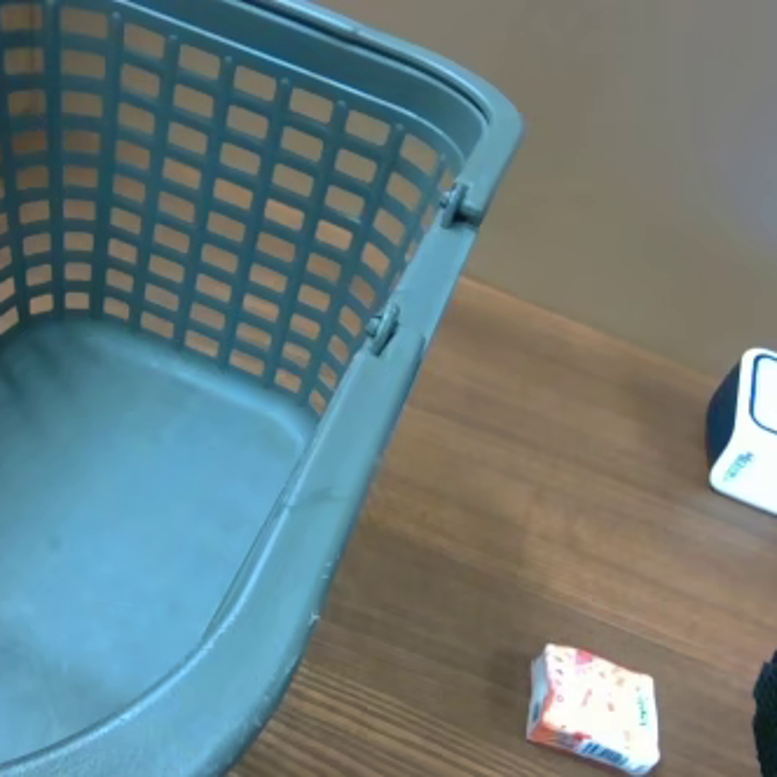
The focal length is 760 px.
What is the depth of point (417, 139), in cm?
42.4
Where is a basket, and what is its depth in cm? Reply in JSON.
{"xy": [87, 422], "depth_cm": 49.9}
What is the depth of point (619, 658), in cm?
50.0
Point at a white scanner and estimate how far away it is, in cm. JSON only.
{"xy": [771, 434], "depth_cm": 62.9}
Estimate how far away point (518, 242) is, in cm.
77.6
